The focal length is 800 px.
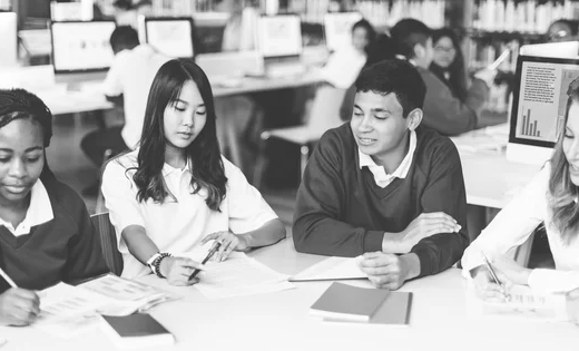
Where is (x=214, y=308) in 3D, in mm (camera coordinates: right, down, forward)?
(-149, 263, 1601)

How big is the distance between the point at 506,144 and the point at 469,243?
4.84ft

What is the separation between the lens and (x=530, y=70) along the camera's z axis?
112 inches

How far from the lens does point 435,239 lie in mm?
1949

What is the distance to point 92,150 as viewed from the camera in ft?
14.0

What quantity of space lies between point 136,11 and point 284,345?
6495mm

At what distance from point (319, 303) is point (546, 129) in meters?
1.60

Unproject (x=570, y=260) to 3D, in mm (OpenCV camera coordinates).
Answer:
(624, 188, 1776)

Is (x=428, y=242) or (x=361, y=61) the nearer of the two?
(x=428, y=242)

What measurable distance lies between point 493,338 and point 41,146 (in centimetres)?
98

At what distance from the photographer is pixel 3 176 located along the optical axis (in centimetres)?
163

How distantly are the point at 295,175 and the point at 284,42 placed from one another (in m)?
1.51

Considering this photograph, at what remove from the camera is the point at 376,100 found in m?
2.07

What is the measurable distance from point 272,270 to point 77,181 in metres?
3.52

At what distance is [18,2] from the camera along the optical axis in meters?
8.64

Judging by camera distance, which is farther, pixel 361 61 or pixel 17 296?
pixel 361 61

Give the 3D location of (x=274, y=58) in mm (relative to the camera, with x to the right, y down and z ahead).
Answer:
(-119, -929, 6370)

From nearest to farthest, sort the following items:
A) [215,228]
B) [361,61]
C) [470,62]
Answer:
[215,228] → [361,61] → [470,62]

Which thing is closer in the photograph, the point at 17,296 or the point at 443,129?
the point at 17,296

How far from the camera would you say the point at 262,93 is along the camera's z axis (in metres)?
6.13

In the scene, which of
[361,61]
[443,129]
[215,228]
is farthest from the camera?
[361,61]

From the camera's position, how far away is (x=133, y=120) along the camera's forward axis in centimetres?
411

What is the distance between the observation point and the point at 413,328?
4.99 ft
